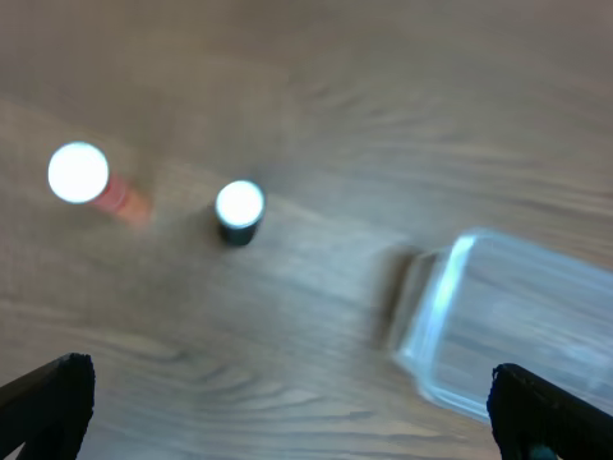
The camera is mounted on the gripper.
nearer of point (70, 360) and point (243, 36):
Point (70, 360)
nearer of point (484, 142) and point (51, 230):
Point (51, 230)
measured depth of point (441, 380):
39.4 centimeters
depth reading for point (257, 354):
37.4 centimeters
estimated depth of point (336, 56):
41.8 centimeters
point (336, 56)–point (257, 354) distance:
29.9 centimeters
measured distance point (70, 360) to point (441, 380):
37.4 centimeters
